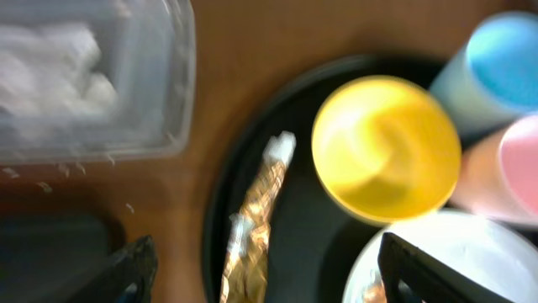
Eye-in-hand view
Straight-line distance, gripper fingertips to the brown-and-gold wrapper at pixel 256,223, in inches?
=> 5.6 in.
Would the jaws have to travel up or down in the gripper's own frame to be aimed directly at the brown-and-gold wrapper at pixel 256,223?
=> Down.
